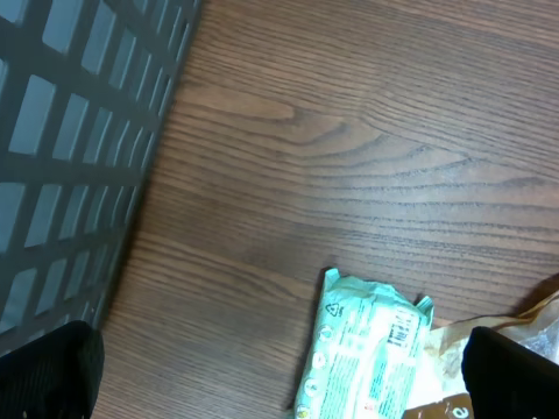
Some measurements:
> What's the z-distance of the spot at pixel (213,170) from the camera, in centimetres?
Close to 28.8 centimetres.
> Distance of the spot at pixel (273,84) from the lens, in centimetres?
I'd say 28.4 centimetres.
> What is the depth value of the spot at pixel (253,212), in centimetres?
Looks like 28.6 centimetres.
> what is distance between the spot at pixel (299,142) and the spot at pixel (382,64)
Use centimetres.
Straight line: 8.3 centimetres.
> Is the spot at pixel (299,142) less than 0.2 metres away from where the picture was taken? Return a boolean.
False
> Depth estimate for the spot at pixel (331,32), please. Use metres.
The spot at pixel (331,32) sits about 0.280 metres away.
